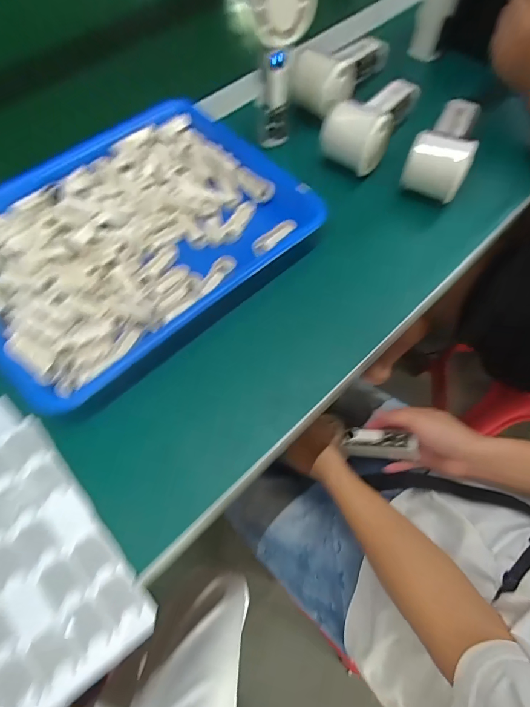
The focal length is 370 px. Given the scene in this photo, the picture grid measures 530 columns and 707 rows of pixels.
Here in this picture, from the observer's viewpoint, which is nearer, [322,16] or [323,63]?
[323,63]

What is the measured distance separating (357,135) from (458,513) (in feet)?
1.419

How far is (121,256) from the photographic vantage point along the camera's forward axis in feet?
1.277

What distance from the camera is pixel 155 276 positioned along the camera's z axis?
0.389 metres

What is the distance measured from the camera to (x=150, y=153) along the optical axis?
0.449 metres

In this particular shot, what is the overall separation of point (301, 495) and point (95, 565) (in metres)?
0.281

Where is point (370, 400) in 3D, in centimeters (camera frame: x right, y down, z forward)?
(16.1, 7.8, 54.0)

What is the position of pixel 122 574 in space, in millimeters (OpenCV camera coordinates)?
(-106, 168, 256)

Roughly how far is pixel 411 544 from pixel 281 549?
0.590 feet

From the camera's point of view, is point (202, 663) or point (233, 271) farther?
point (202, 663)

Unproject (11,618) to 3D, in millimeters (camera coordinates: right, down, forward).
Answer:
(-181, 192, 242)

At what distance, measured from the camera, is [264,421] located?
1.535ft

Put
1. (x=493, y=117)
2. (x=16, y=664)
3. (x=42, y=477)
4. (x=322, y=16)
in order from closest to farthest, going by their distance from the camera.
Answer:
1. (x=16, y=664)
2. (x=42, y=477)
3. (x=493, y=117)
4. (x=322, y=16)

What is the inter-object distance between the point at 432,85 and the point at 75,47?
19.24 inches

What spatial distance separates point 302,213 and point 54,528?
37.4 cm

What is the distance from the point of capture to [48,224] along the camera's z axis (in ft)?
1.299

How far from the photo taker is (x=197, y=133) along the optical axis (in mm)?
484

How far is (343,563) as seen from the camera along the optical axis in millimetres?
391

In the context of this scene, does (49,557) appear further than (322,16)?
No

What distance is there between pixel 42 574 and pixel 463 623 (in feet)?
1.048

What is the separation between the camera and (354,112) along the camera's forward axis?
447 millimetres

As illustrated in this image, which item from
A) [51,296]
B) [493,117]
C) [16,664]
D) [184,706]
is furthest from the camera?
[493,117]

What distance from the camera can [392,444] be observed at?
1.462ft
